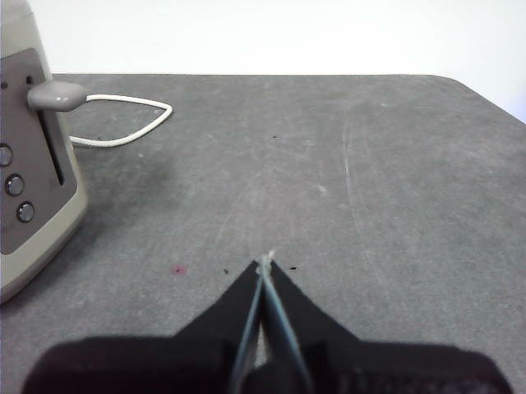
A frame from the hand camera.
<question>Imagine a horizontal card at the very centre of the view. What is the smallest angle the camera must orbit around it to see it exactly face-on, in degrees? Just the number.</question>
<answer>56</answer>
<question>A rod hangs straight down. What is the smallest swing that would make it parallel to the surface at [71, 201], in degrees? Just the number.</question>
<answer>2</answer>
